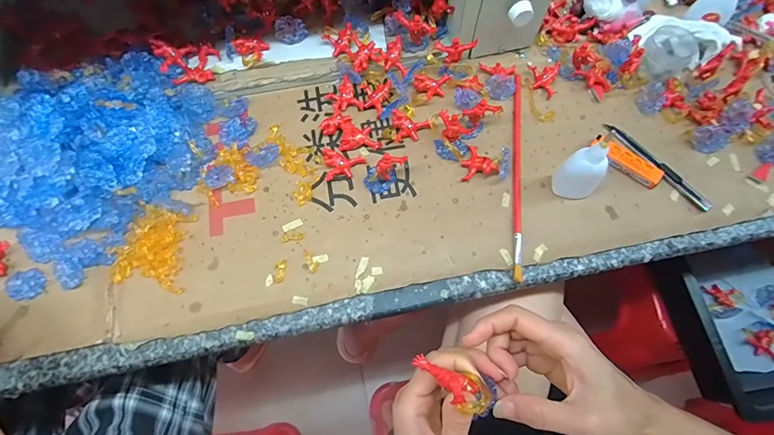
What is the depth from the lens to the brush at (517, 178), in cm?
44.2
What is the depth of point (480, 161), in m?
0.44
